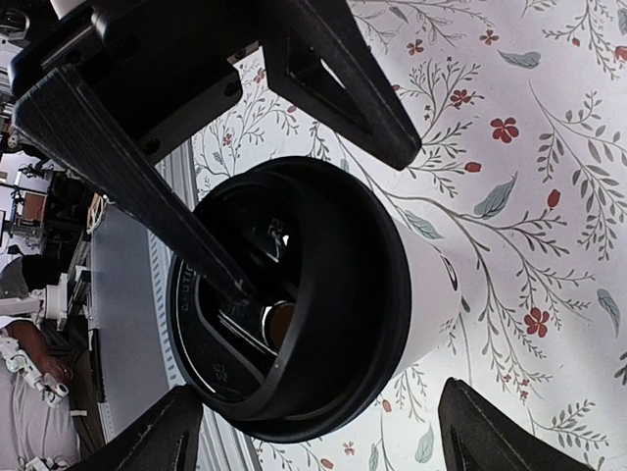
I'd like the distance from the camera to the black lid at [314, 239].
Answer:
2.9 in
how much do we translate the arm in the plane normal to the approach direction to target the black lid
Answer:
0.1 in left, 2.1 in up
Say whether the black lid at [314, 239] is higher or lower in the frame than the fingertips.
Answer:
higher
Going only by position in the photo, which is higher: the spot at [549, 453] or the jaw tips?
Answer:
the jaw tips
